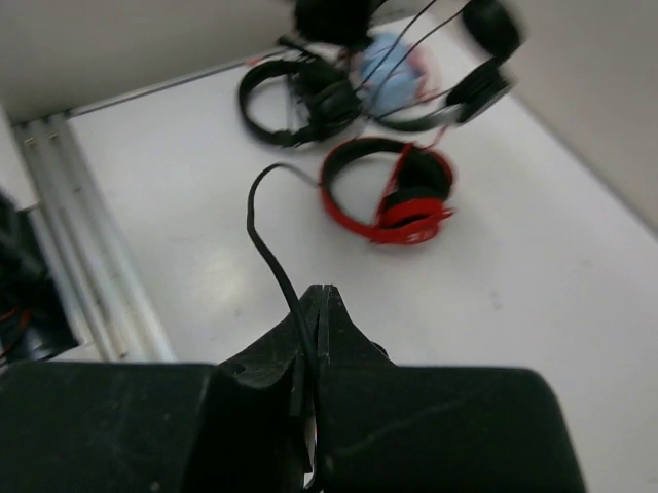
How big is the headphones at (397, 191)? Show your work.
Real span ≈ 17.3 cm
Opposite edges: (321, 189), (450, 193)
Span in pixels = √((450 - 321)² + (193 - 189)²) = 129 px
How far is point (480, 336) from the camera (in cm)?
51.7
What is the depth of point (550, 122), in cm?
70.4
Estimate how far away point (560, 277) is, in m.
0.574
